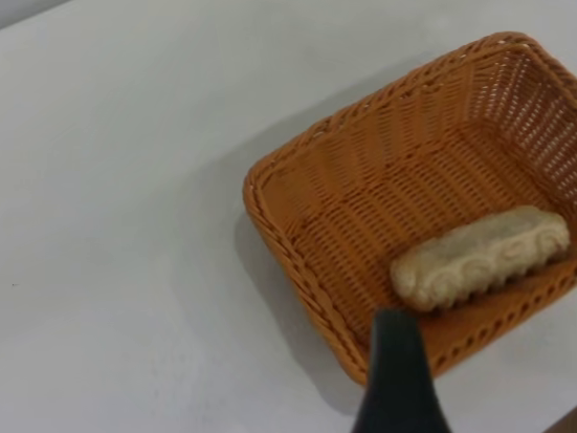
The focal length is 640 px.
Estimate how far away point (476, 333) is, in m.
0.444
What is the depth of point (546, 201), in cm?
57.9
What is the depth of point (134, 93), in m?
0.615
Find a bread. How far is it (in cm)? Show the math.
Location: (481, 259)
Opposite edges: (396, 291), (565, 221)
Apparent span = √((565 - 396)² + (291 - 221)²) = 183 px
Actual span ≈ 14.8 cm
Depth = focal length × actual span / apparent span = 640 × 14.8 / 183 = 51.8 cm
